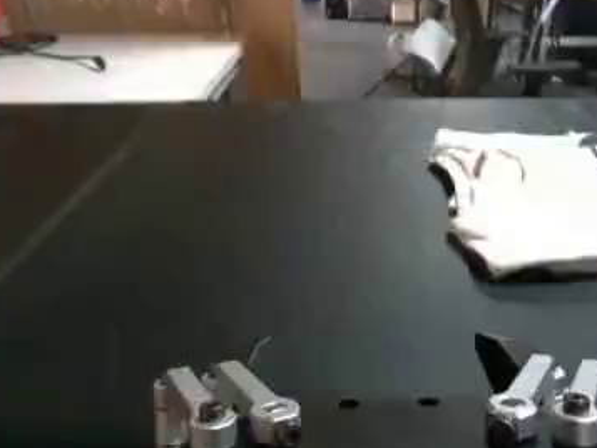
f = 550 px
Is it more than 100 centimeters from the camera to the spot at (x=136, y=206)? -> No.
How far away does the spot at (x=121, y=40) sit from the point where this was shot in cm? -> The depth is 134.8 centimeters.
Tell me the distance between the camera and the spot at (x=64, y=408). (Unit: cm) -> 30.8 centimeters, roughly.
